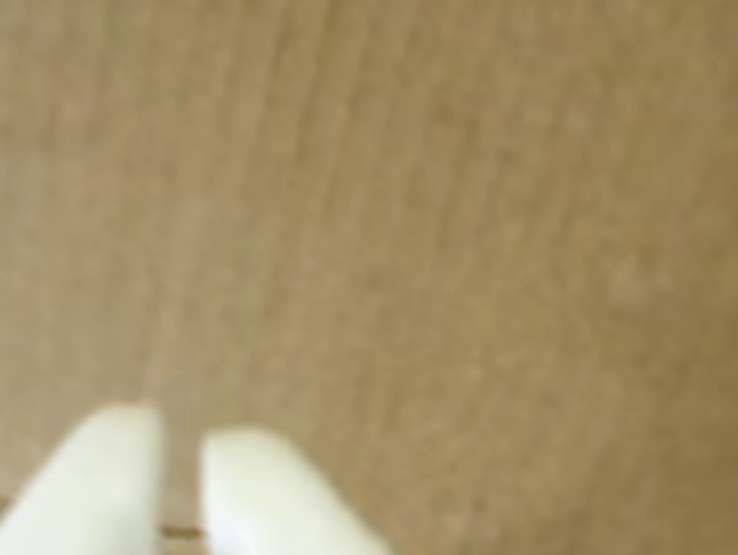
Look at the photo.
**Pixel (73,388) is less than 30 centimetres from camera, true?
Options: Yes | No**
Yes

**Could you work out the distance between pixel (511,214) and pixel (161,8)?
Options: 2.6 centimetres | 4.3 centimetres | 7.2 centimetres | 1.6 centimetres**
4.3 centimetres

**Give me the range from the camera to pixel (623,372).
Options: 9.7 centimetres | 22.3 centimetres | 14.7 centimetres**
22.3 centimetres

**What distance is pixel (161,8) from the camera at?
Options: 20.3 centimetres | 12.5 centimetres**
20.3 centimetres

**Determine whether pixel (576,240) is located at a distance greater than 10 centimetres from the camera.
Options: No | Yes**
Yes

